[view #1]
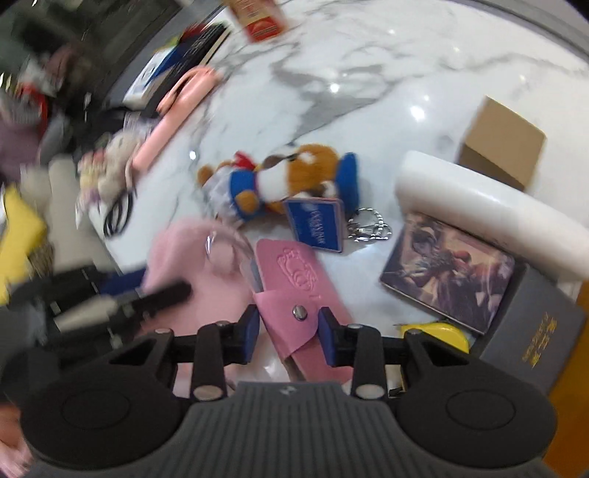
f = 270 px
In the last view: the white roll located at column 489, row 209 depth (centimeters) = 13.4
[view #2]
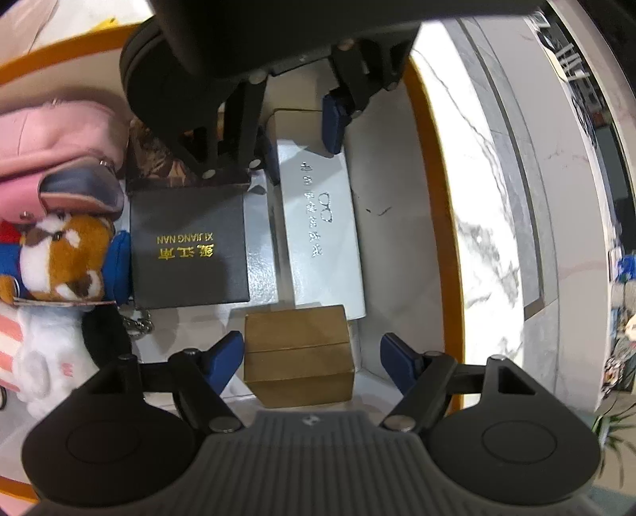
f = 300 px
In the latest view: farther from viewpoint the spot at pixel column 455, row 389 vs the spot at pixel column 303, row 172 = spot at pixel column 303, row 172
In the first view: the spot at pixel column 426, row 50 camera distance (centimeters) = 20.1
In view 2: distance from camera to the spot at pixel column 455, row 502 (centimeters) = 3.3
